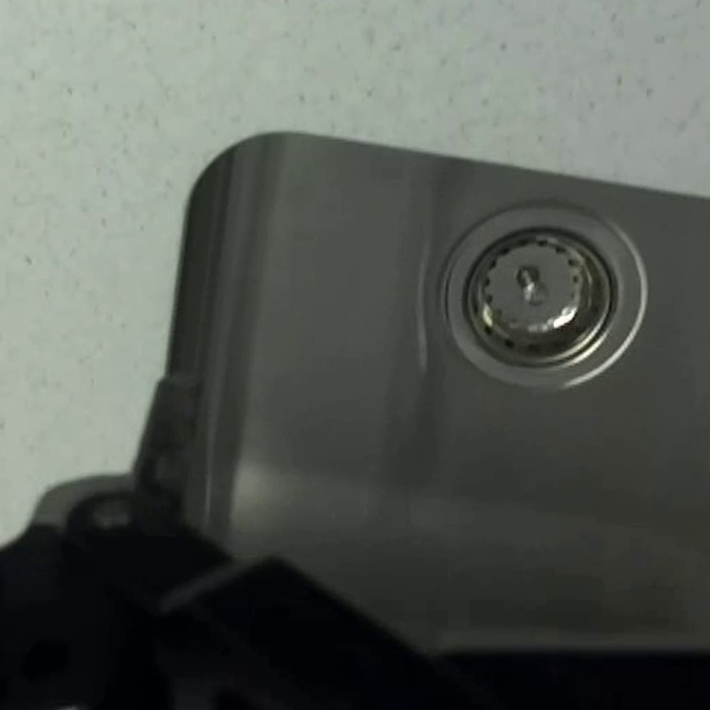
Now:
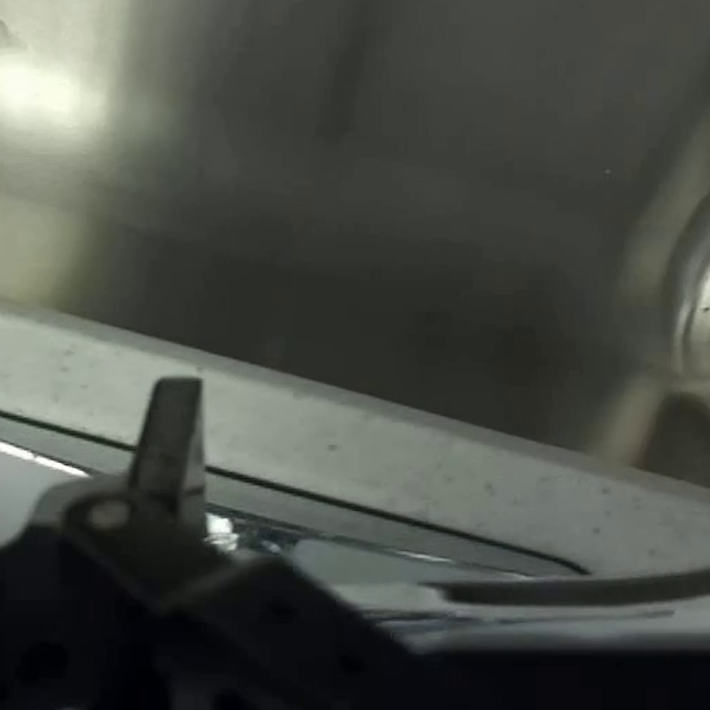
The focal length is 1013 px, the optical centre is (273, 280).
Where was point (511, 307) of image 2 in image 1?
[639, 603]
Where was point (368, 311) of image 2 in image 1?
[537, 618]
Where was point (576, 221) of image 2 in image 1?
[676, 538]
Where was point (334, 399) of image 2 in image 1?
hidden
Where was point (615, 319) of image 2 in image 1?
out of view
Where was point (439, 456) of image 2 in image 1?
out of view
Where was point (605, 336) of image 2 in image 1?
out of view
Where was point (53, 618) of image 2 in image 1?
on the gripper
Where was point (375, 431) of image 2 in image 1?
out of view
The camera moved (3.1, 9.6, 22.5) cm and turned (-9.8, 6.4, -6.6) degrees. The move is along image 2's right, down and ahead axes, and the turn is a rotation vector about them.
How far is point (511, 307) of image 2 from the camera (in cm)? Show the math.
Same point in image 1: (639, 603)
Lens distortion: small
Without the rotation = (639, 603) rotated by (9.8, -6.4, 6.6) degrees = (477, 444)
Disparity in y = 444 - 307 = 137 px
Pixels from centre = 444 - 280 = 164 px
Depth = (focal length * move down - pixels from centre * move ahead) / disparity = (1013 * 9.6 - 164 * 22.5) / 137 = (9724.8 - 3690) / 137 = 6034.8 / 137 = 44.0 cm
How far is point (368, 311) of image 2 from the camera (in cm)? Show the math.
Same point in image 1: (537, 618)
Lens distortion: small
Without the rotation = (537, 618) rotated by (9.8, -6.4, 6.6) degrees = (383, 449)
Disparity in y = 449 - 311 = 138 px
Pixels from centre = 449 - 280 = 169 px
Depth = (focal length * move down - pixels from centre * move ahead) / disparity = (1013 * 9.6 - 169 * 22.5) / 138 = (9724.8 - 3802.5) / 138 = 5922.3 / 138 = 42.9 cm
